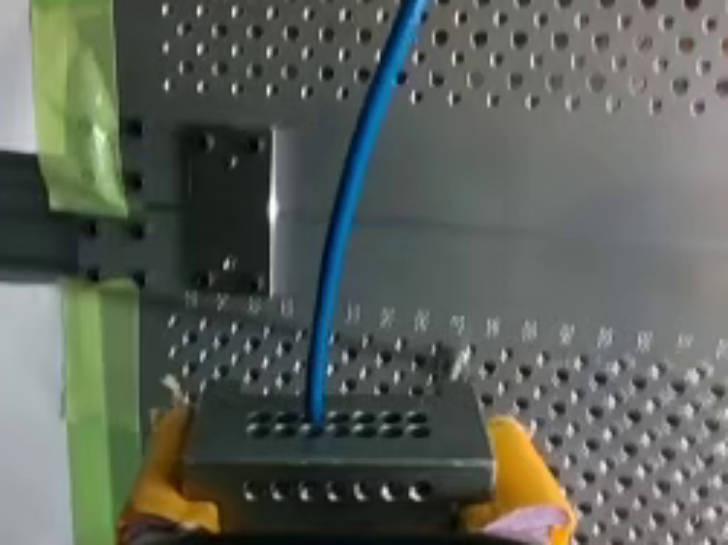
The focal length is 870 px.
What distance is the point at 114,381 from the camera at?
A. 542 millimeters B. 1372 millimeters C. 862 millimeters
A.
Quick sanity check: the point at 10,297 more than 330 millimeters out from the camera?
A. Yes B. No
A.
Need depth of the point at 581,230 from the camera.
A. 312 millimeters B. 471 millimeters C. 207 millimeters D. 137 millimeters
B.
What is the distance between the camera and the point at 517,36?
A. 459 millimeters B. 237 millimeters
A.
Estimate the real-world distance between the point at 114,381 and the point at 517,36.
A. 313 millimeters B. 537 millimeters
A.
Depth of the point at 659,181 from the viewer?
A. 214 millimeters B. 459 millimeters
B.
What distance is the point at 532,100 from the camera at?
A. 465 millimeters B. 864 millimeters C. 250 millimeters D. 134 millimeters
A.
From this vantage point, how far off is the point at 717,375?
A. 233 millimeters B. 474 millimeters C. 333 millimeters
B.
